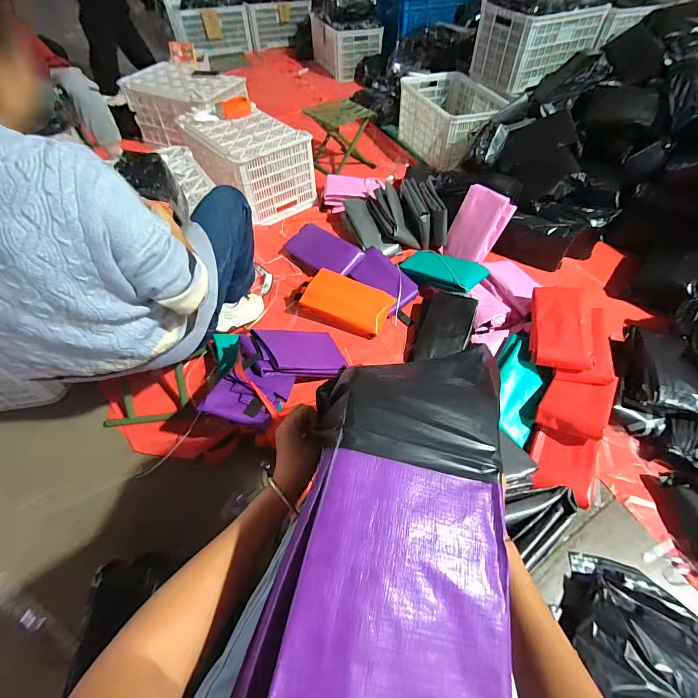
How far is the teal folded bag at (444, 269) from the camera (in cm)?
138.5
